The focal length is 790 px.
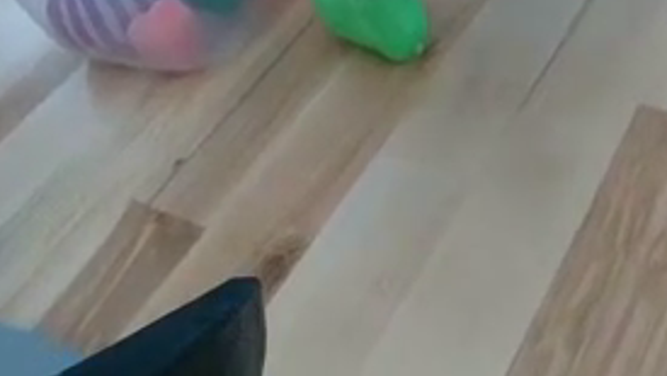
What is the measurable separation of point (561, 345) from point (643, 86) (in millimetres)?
123

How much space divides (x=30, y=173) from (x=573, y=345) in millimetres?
251

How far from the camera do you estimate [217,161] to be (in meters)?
0.342

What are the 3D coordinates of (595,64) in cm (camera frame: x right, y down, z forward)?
(11.1, -5.2, 32.1)

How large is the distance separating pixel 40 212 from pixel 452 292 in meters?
0.185

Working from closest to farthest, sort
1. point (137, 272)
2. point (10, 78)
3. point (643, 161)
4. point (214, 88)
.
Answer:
1. point (643, 161)
2. point (137, 272)
3. point (214, 88)
4. point (10, 78)

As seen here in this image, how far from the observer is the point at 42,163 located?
0.370 meters

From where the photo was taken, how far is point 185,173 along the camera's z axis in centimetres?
34.2

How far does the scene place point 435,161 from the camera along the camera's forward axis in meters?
0.310

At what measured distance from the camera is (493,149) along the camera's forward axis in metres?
0.306

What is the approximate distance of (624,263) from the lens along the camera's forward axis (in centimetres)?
25.8

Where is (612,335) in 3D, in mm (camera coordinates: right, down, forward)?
(89, 47, 243)

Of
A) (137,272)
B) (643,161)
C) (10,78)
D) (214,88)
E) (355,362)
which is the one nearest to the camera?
(355,362)

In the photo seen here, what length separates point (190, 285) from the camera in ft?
0.990

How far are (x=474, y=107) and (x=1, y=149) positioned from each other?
0.222 m

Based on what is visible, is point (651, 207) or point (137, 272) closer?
point (651, 207)

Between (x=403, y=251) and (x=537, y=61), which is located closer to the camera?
(x=403, y=251)

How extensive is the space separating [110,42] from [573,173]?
0.221m

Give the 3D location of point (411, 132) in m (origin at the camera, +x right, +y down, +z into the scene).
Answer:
(0.033, -0.023, 0.324)

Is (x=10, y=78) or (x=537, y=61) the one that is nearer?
(x=537, y=61)

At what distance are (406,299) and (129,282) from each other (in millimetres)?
109

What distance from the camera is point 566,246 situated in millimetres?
269

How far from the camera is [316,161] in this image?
327 millimetres
